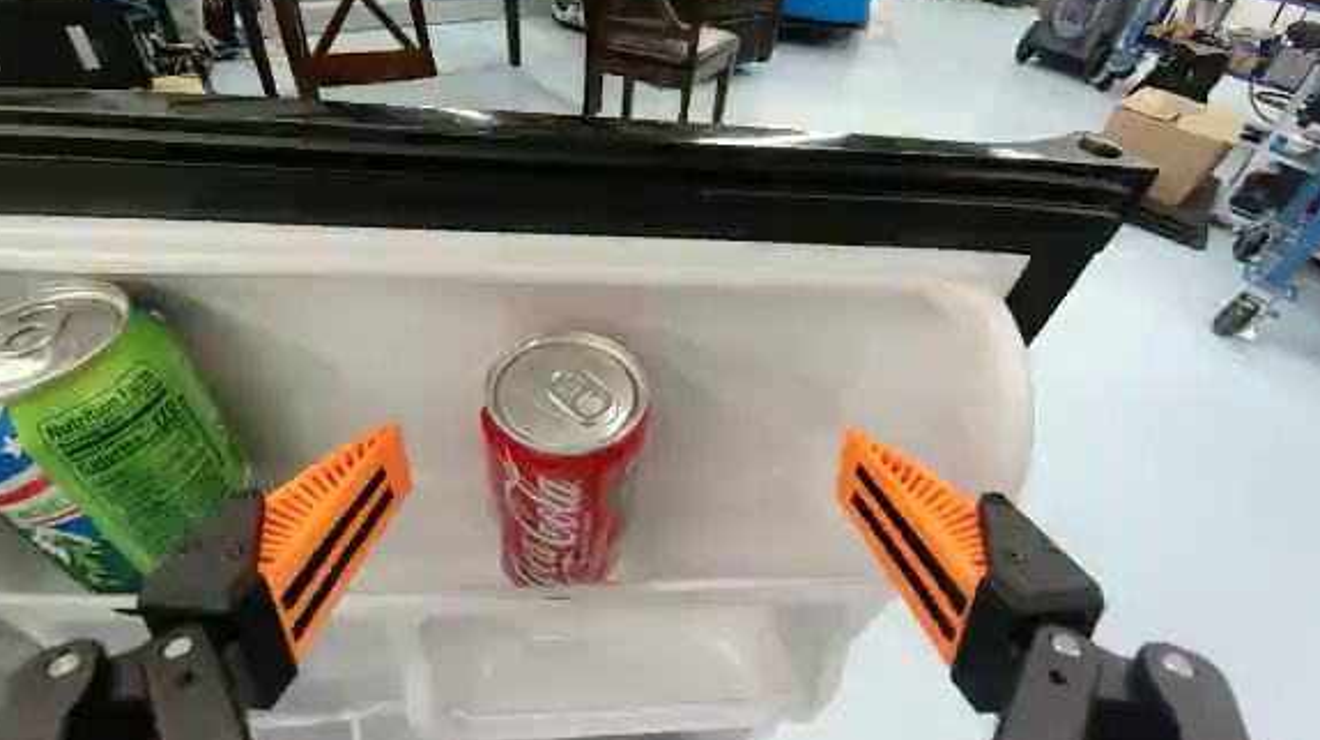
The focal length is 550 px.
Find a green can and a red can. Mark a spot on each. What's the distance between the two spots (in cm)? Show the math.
Green can: pixel (90, 437), depth ~ 15.3 cm
Red can: pixel (564, 465), depth ~ 16.7 cm
Gap in the image plane ~ 13.3 cm
Depth gap = 16.7 - 15.3 = 1.4 cm
Straight-line distance = sqrt(gap in the image plane**2 + depth gap**2) = sqrt(13.3**2 + 1.4**2) = 13.4 cm
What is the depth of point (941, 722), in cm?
75.2
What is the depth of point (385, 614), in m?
0.217
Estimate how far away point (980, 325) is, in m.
0.184
